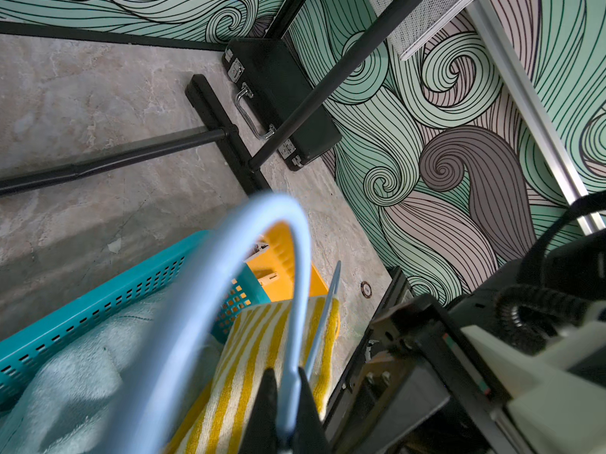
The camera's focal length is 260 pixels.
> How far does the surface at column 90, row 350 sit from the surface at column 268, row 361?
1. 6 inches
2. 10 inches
1.
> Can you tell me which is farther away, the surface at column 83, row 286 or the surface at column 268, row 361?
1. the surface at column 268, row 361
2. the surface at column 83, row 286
2.
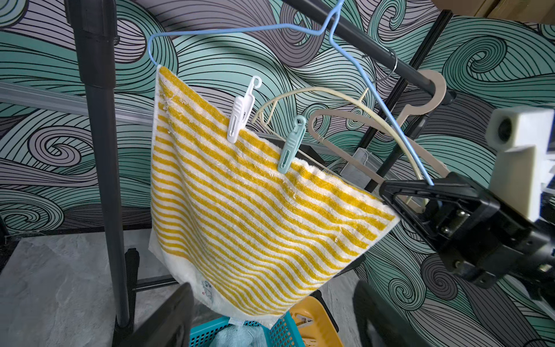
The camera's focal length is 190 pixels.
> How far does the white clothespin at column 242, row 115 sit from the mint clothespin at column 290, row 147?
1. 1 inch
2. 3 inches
2.
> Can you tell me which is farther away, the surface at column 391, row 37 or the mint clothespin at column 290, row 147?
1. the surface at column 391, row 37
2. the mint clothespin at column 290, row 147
1.
